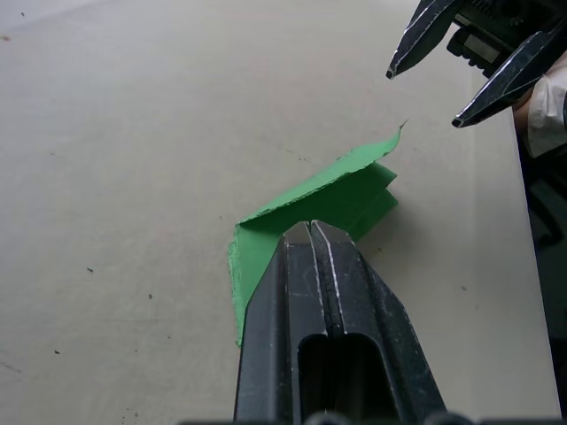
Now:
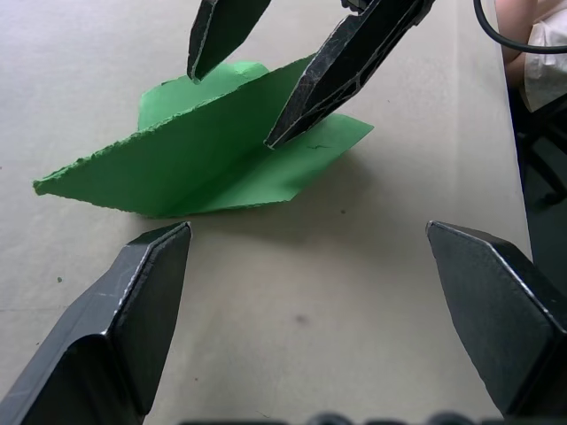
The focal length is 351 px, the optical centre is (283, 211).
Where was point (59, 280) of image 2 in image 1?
[150, 296]
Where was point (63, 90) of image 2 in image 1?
[142, 125]
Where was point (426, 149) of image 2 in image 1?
[449, 196]
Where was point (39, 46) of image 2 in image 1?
[122, 84]
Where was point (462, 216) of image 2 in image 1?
[481, 260]
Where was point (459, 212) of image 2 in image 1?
[478, 256]
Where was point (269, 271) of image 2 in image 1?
hidden
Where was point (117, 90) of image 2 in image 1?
[187, 128]
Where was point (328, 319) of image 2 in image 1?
hidden
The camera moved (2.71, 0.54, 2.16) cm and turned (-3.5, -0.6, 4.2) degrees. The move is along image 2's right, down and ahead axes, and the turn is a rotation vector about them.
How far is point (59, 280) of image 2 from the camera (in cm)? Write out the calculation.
Same point in image 1: (150, 296)
Lens distortion: small
With the camera's turn undone = (150, 296) rotated by (3.5, 0.6, -4.2) degrees = (162, 283)
Shift in x = 162 - 59 = 103 px
Pixels from centre = 162 - 283 = -121 px
Depth = (focal length * move right - pixels from centre * move ahead) / shift = (351 * 2.71 - (-121) * 2.16) / 103 = (951.21 - (-261.36)) / 103 = 1212.57 / 103 = 11.8 cm
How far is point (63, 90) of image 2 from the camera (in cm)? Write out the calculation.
Same point in image 1: (142, 125)
Lens distortion: small
With the camera's turn undone = (142, 125) rotated by (3.5, 0.6, -4.2) degrees = (137, 113)
Shift in x = 137 - 63 = 74 px
Pixels from centre = 137 - 283 = -146 px
Depth = (focal length * move right - pixels from centre * move ahead) / shift = (351 * 2.71 - (-146) * 2.16) / 74 = (951.21 - (-315.36)) / 74 = 1266.57 / 74 = 17.1 cm
